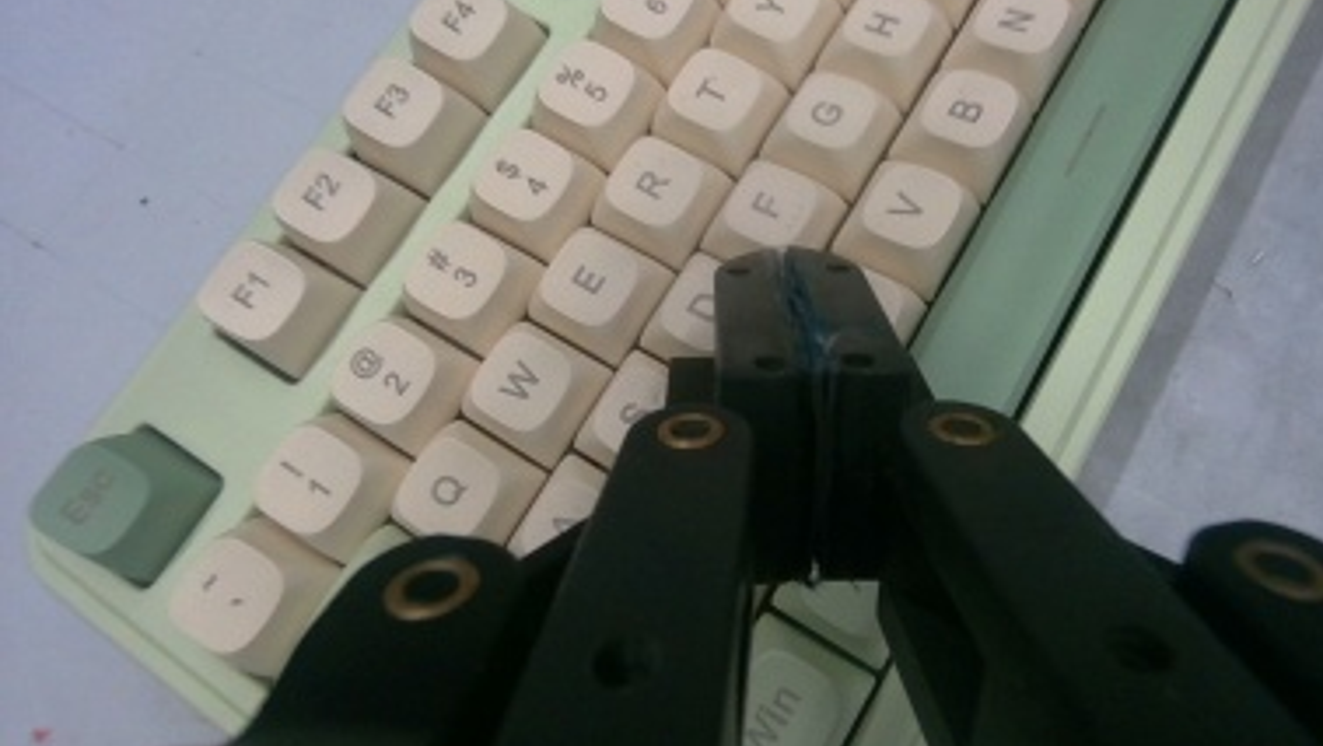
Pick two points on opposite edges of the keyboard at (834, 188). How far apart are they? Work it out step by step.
True span: about 20.5 cm
Endpoints: (105, 413), (1283, 51)
Span in pixels = sqrt((1283 - 105)^2 + (413 - 51)^2) = 1232 px
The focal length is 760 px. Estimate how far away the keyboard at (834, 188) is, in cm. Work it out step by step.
Distance from the camera = focal length * true span / span in pixels = 760 * 20.5 / 1232 = 12.6 cm
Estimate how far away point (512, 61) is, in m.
0.133
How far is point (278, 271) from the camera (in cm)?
12.0
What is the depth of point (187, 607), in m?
0.108
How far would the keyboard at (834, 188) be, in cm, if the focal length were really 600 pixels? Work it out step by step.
Distance from the camera = focal length * true span / span in pixels = 600 * 20.5 / 1232 = 10.0 cm
